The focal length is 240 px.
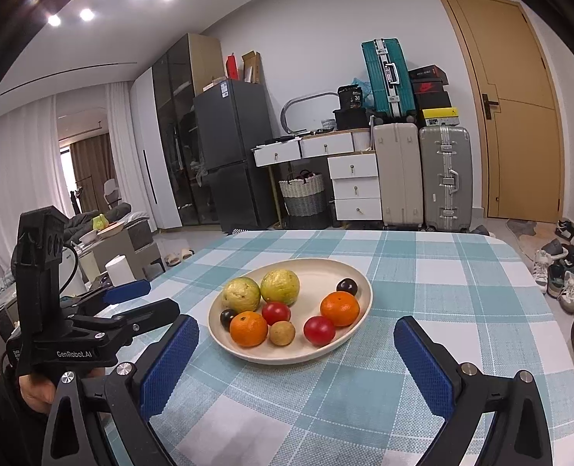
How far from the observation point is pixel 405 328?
89mm

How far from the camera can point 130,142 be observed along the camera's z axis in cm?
287.1

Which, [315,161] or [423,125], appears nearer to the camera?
[423,125]

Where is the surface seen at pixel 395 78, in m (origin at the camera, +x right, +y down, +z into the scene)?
(0.717, -1.083, 1.246)

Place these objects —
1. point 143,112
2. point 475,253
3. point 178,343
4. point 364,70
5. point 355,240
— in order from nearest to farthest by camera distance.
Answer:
1. point 178,343
2. point 475,253
3. point 355,240
4. point 364,70
5. point 143,112

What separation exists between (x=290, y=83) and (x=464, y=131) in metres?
1.597

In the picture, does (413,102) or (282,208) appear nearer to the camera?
(413,102)

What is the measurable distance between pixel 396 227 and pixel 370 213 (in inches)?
8.77

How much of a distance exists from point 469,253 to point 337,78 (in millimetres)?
1994

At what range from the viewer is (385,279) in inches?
12.26

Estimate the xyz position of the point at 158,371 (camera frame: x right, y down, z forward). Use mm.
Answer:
(-47, 48, 65)

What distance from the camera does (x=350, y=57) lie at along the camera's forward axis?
62.80 inches

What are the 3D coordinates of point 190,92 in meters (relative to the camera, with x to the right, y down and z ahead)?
(-1.112, -1.627, 2.197)

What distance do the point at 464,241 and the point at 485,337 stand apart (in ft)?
0.840

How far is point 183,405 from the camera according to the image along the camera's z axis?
16.7 centimetres

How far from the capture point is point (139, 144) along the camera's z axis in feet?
9.510

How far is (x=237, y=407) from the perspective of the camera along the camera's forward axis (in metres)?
0.164

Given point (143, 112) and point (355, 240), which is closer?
point (355, 240)

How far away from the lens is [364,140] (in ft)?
5.085

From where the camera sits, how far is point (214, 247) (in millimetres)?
599

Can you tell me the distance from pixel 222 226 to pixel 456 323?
7.953ft

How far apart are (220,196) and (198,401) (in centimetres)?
227.6

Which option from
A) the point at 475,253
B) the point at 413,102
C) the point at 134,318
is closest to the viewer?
the point at 134,318
